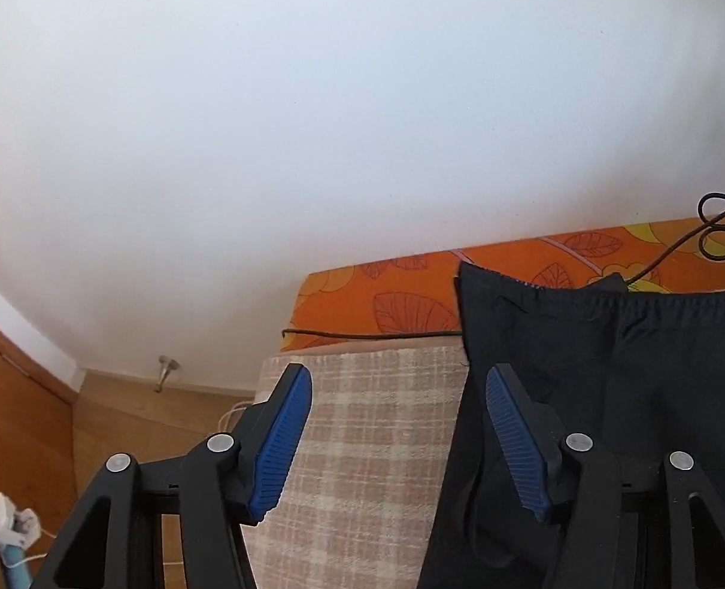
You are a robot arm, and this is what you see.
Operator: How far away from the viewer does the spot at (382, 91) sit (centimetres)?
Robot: about 21.8 centimetres
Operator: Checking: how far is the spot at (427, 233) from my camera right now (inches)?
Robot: about 12.5 inches
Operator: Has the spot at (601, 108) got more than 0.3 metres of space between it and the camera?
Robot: no
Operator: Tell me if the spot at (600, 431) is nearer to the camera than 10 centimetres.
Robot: no
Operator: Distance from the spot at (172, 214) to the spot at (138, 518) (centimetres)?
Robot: about 35.5 centimetres
